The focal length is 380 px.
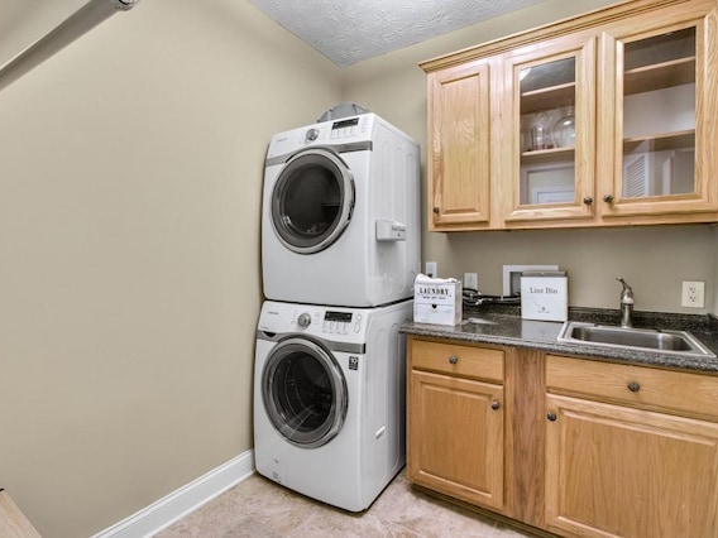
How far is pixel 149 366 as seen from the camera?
1.67 metres

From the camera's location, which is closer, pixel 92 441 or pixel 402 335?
pixel 92 441

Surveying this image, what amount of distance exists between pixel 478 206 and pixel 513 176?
0.23 m

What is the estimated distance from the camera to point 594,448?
4.93 ft

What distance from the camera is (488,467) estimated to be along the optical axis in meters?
1.72

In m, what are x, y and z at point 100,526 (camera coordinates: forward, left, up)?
(1.49, 1.03, -1.02)

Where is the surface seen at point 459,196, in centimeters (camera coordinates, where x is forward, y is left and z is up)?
(213, -56, 40)

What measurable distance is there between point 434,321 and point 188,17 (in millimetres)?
1918

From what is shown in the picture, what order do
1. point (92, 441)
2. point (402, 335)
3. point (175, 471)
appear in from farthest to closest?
point (402, 335)
point (175, 471)
point (92, 441)

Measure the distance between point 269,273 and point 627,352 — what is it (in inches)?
66.3

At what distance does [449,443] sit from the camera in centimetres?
182

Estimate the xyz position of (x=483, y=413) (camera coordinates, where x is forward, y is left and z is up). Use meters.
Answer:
(1.73, -0.56, -0.65)

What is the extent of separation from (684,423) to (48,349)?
7.49 feet

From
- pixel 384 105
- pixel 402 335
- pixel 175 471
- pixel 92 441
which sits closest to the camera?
pixel 92 441

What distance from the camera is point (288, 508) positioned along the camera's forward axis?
1.88 metres

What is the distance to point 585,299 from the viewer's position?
2092 mm

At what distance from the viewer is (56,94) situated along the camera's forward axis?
1.37 meters

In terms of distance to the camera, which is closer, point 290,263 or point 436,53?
point 290,263

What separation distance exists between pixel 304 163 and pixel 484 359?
1.33 meters

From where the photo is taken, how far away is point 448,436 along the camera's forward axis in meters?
1.83

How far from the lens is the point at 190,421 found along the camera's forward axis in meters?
1.84

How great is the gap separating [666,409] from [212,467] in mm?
2002
